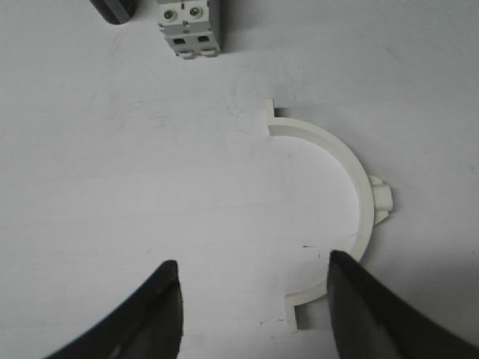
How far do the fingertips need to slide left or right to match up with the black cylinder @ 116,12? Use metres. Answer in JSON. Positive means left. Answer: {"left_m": 0.108}
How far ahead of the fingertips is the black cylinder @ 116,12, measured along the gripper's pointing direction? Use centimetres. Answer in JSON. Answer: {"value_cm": 23.0}
